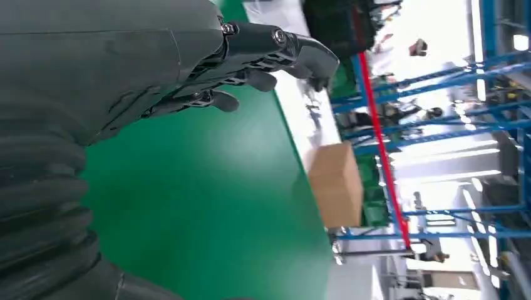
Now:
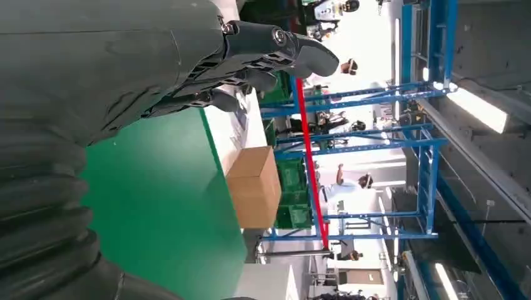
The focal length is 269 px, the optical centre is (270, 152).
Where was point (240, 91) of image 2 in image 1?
[311, 89]
